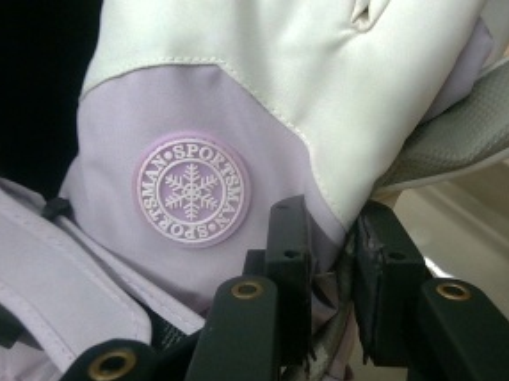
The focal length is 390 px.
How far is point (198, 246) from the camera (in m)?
0.108
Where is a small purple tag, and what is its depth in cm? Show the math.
Pixel: (191, 180)
Edges: (136, 191), (248, 191)
Apparent size = 248 − 136 = 112 px
Physical size ≈ 3.0 cm
Distance = focal length × physical size ÷ apparent size = 390 × 3.0 ÷ 112 = 10.4 cm
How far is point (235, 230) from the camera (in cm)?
10.8
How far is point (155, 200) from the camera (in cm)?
10.5
